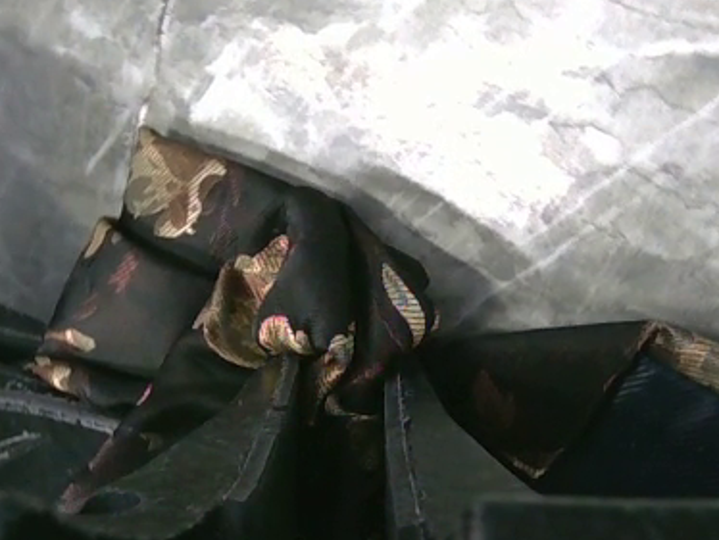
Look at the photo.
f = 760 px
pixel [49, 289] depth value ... 8.5in
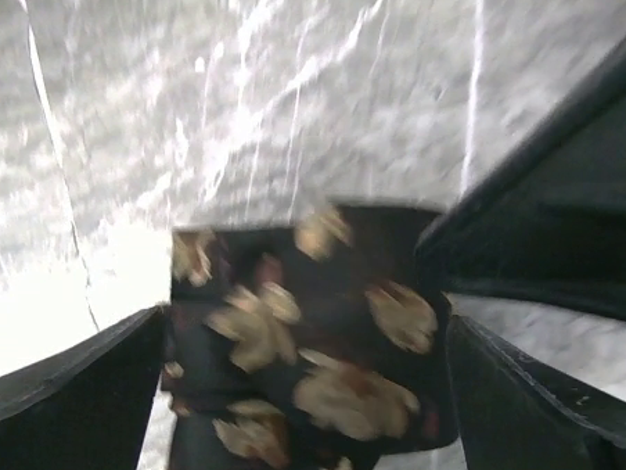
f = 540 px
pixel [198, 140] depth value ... 9.5in
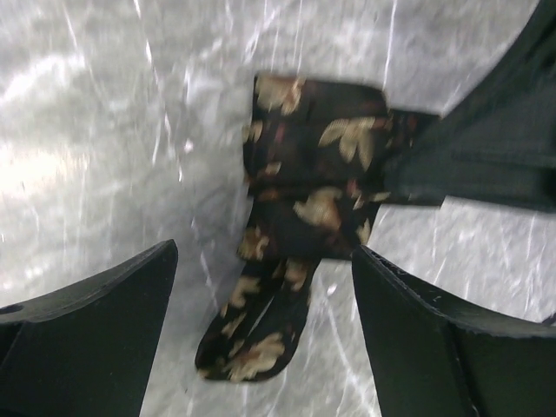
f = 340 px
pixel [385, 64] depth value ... 10.3in
